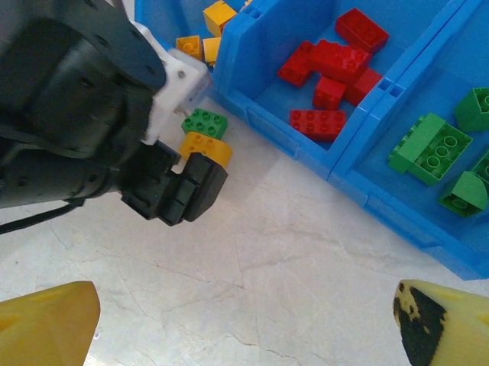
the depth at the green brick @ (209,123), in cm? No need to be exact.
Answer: About 37 cm.
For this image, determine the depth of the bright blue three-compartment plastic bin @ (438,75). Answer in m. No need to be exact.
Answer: About 0.37 m.
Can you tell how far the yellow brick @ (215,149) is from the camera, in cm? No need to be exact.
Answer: About 35 cm.
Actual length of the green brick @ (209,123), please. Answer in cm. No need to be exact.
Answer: About 5 cm.
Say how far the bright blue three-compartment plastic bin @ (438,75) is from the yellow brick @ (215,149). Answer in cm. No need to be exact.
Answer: About 29 cm.
